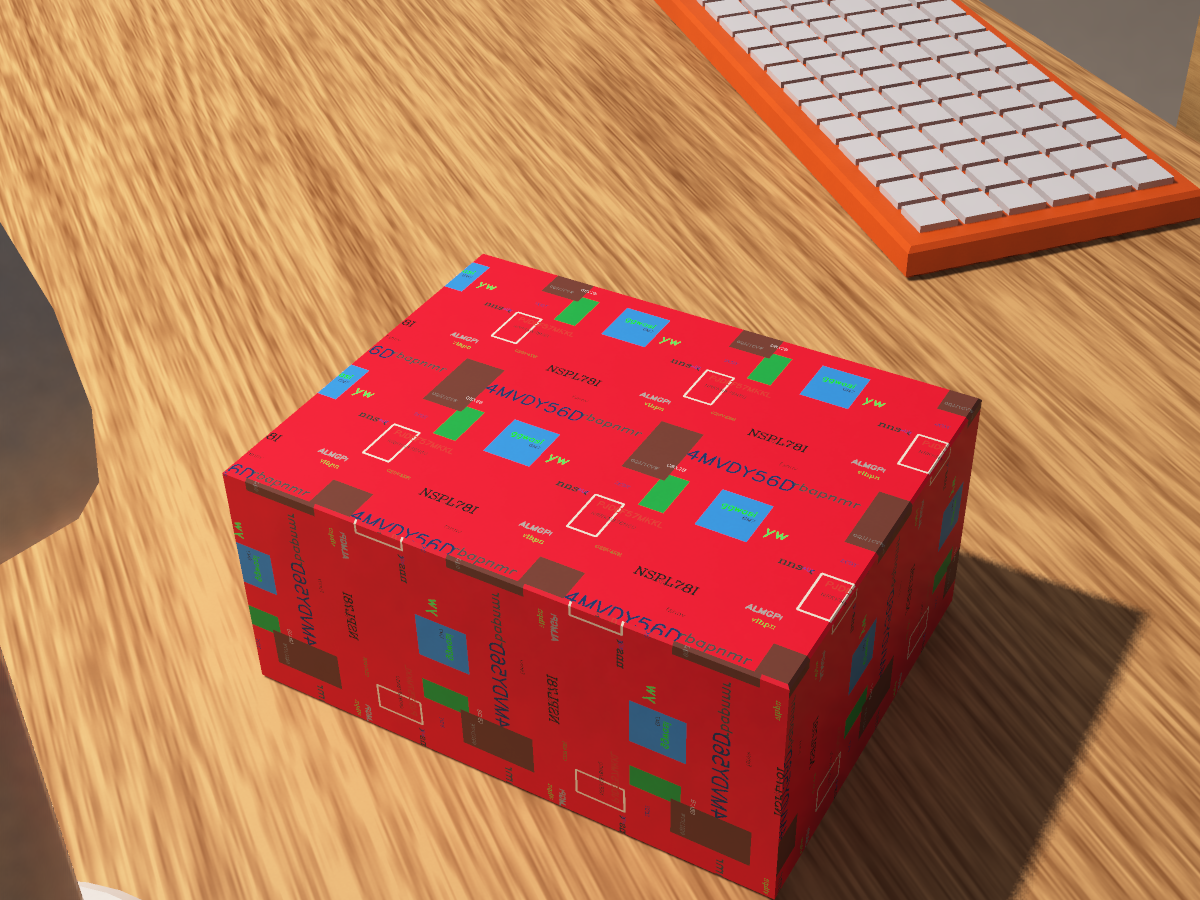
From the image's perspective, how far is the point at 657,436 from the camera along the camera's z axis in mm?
442

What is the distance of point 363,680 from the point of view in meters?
0.45

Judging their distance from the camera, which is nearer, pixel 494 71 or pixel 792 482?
pixel 792 482

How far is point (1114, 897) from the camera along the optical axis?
414mm

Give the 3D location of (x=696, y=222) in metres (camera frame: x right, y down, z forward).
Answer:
(0.039, -0.092, 0.678)

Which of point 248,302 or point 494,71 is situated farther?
point 494,71

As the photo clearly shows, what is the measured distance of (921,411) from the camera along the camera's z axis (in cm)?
44.9

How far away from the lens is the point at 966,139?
69.4 cm

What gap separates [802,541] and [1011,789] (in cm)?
9.6

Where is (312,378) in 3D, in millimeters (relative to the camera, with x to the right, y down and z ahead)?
(-102, -25, 596)

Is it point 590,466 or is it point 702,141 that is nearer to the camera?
point 590,466

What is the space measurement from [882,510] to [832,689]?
47 millimetres

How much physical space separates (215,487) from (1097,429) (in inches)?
11.54

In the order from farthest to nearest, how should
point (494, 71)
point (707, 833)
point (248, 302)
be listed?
point (494, 71) > point (248, 302) > point (707, 833)

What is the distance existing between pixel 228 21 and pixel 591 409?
0.48 metres

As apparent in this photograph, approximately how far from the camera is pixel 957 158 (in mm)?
681

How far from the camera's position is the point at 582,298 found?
1.627ft

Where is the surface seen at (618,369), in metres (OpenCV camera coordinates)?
(0.005, -0.022, 0.467)

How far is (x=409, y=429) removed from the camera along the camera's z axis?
0.45 metres

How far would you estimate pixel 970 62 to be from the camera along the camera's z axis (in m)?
0.75

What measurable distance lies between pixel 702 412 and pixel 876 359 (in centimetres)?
16.7

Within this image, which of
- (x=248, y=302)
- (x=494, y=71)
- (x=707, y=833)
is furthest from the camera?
(x=494, y=71)

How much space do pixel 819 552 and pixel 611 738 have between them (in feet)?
0.22
